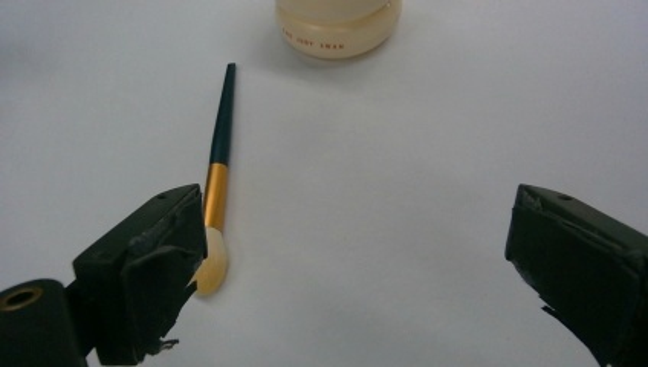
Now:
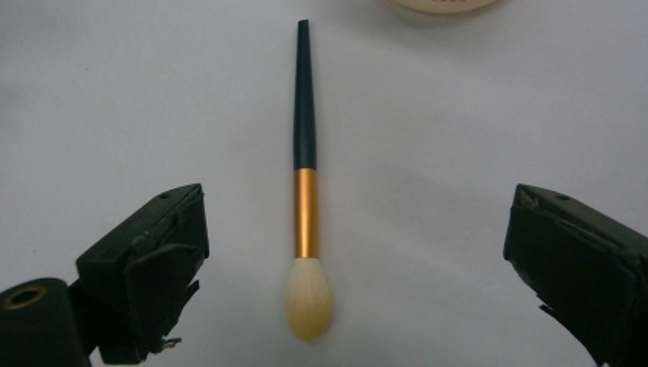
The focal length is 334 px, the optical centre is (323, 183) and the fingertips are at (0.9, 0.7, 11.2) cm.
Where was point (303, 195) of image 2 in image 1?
[213, 183]
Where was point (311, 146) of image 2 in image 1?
[224, 147]
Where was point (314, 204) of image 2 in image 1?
[222, 191]
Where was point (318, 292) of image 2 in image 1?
[215, 256]
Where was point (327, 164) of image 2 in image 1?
[240, 163]
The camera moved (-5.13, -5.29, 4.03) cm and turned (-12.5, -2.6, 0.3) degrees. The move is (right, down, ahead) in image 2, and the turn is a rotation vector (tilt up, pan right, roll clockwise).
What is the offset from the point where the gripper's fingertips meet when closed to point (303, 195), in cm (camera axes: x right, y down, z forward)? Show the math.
In image 1: (213, 183)
Lens distortion: small
With the camera's turn undone = (213, 183) rotated by (12.5, 2.6, -0.3) degrees = (227, 110)
Shift in y = 110 - 195 = -85 px
Pixels from centre = 110 - 183 = -73 px
Depth = (focal length * move down - pixels from centre * move ahead) / shift = (334 * (-5.29) - (-73) * 4.03) / (-85) = (-1766.86 - (-294.19)) / (-85) = -1472.67 / (-85) = 17.3 cm
Right of the camera = (x - centre x) * depth / focal length = (303 - 323) * 17.3 / 334 = -1.0 cm
Down from the camera = (y - centre y) * depth / focal length = (195 - 183) * 17.3 / 334 = 0.6 cm
From the fingertips = (right, down, depth) - fingertips = (-1.0, 0.6, 17.3) - (0.9, 0.7, 11.2) = (-1.9, -0.1, 6.1) cm
Between the fingers? no
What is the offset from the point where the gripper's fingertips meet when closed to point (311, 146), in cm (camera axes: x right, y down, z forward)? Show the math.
In image 1: (224, 147)
Lens distortion: small
With the camera's turn undone = (224, 147) rotated by (12.5, 2.6, -0.3) degrees = (236, 72)
Shift in x = 236 - 311 = -75 px
Pixels from centre = 236 - 323 = -87 px
Depth = (focal length * move right - pixels from centre * move ahead) / shift = (334 * (-5.13) - (-87) * 4.03) / (-75) = (-1713.42 - (-350.61)) / (-75) = -1362.81 / (-75) = 18.2 cm
Right of the camera = (x - centre x) * depth / focal length = (311 - 323) * 18.2 / 334 = -0.7 cm
Down from the camera = (y - centre y) * depth / focal length = (146 - 183) * 18.2 / 334 = -2.0 cm
From the fingertips = (right, down, depth) - fingertips = (-0.7, -2.0, 18.2) - (0.9, 0.7, 11.2) = (-1.6, -2.7, 7.0) cm
Between the fingers? no
